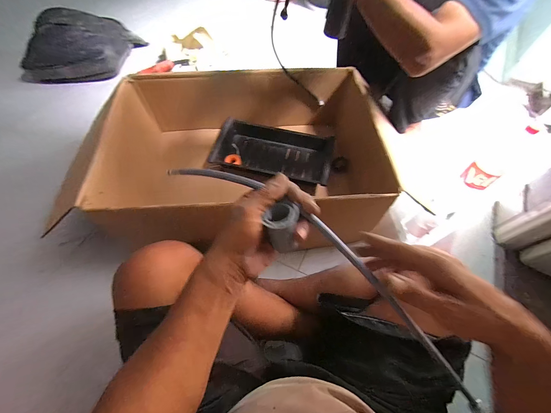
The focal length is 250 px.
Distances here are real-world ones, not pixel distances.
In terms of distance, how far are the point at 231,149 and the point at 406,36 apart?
57.3cm

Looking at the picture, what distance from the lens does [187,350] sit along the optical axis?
0.914 feet

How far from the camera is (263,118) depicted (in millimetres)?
931

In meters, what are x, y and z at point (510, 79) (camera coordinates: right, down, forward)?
(1.066, -0.578, 1.143)

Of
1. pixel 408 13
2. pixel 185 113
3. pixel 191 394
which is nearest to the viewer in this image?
pixel 191 394

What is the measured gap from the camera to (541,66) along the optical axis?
1.030 m

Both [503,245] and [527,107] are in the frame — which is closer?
[503,245]

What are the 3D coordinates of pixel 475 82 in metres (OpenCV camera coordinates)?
(0.589, -0.365, 0.742)

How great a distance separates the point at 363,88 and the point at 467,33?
270 millimetres

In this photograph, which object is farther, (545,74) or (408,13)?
(545,74)

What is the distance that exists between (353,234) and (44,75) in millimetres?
1375

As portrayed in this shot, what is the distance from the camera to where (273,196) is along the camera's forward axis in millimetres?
301

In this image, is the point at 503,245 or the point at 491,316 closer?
the point at 491,316

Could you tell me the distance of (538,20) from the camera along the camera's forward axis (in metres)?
1.017

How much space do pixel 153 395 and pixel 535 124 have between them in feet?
4.994

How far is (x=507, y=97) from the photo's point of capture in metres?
1.161

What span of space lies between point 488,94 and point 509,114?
0.529ft

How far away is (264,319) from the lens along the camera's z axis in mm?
515

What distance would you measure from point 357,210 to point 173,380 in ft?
1.831

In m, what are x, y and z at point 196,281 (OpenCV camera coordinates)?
(-0.093, 0.087, 0.289)

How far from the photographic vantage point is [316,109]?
2.866 ft

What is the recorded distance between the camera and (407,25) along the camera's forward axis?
0.477 meters

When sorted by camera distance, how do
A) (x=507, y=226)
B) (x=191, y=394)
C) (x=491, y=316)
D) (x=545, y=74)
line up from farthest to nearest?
(x=545, y=74)
(x=507, y=226)
(x=191, y=394)
(x=491, y=316)
